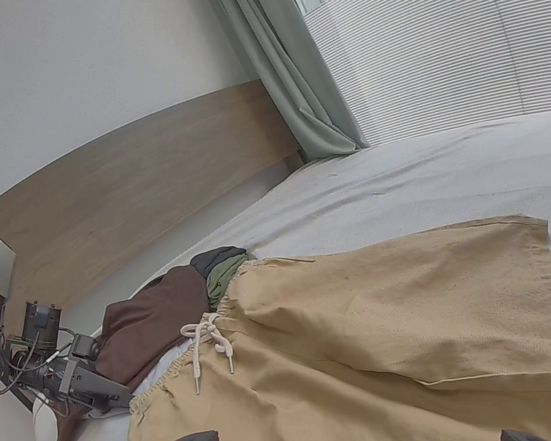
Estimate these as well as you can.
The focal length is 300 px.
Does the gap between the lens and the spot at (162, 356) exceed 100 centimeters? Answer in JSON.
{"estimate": false}
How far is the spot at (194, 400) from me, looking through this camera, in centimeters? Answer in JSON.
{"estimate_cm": 32}
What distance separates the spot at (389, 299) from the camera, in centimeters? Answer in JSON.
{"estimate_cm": 27}
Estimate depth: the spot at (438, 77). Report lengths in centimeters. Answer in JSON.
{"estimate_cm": 104}
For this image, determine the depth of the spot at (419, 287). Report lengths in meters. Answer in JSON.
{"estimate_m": 0.27}
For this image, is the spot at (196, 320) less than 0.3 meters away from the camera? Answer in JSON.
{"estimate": false}
